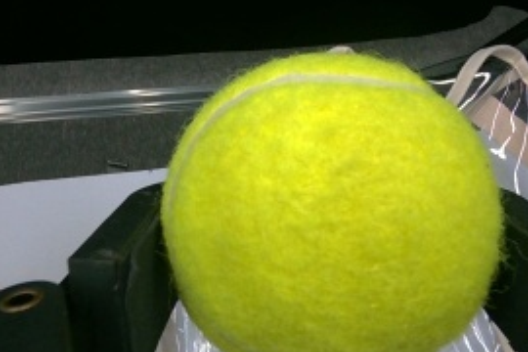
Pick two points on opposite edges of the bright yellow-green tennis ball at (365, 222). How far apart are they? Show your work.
Actual size: about 6.0 cm
Edges: (163, 222), (501, 222)
Size in the image = 501 - 163 = 338 px
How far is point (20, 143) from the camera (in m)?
1.22
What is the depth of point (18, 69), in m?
1.33
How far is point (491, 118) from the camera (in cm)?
33.5
